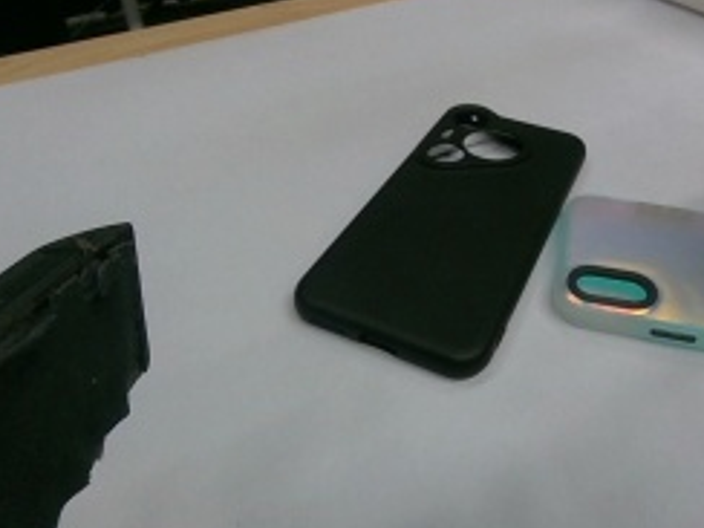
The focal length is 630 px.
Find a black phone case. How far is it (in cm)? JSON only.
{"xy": [411, 287], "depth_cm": 23.5}
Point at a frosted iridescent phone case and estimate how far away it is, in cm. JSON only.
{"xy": [665, 269], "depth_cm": 24.3}
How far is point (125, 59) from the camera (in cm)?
40.6
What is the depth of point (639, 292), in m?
0.233
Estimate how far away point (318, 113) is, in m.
0.352
